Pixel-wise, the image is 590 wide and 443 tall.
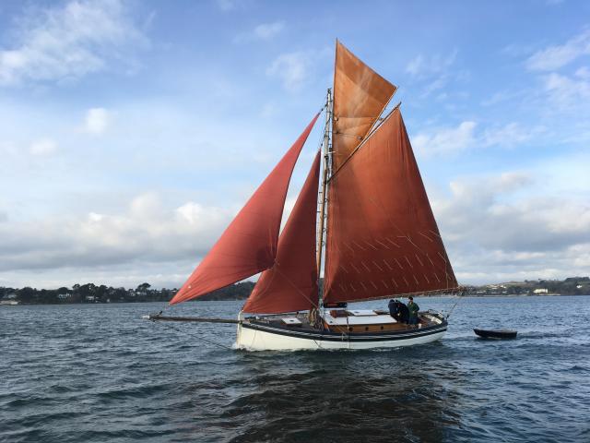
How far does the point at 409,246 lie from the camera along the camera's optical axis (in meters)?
28.8

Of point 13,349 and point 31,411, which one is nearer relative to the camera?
point 31,411

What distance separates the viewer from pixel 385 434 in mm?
12516

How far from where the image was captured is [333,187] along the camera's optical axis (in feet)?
92.2

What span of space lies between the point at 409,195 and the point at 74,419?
72.0 feet

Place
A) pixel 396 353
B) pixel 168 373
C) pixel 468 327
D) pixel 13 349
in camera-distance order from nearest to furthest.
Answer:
1. pixel 168 373
2. pixel 396 353
3. pixel 13 349
4. pixel 468 327

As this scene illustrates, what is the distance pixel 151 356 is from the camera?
87.7ft

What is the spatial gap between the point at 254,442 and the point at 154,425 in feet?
11.5

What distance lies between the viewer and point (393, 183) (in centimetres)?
2834

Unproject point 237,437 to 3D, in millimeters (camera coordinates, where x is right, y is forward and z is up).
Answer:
(-1590, 12367, -5940)

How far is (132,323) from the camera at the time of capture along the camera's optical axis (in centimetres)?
6262

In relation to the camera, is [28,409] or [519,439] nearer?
[519,439]

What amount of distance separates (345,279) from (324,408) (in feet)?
43.1

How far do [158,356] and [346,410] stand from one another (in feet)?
51.3

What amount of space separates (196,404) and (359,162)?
57.9 ft

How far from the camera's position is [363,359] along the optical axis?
2408 centimetres

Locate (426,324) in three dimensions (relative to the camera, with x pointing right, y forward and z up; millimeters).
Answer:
(8757, 29875, -6852)

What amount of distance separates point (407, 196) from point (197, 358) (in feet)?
52.8

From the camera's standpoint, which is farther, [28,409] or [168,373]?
[168,373]

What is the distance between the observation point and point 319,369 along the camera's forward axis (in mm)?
21141

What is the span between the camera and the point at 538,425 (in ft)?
43.9

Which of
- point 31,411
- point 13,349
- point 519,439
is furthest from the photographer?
point 13,349

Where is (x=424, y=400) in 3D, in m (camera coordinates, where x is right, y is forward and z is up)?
(4.66, 16.14, -6.42)
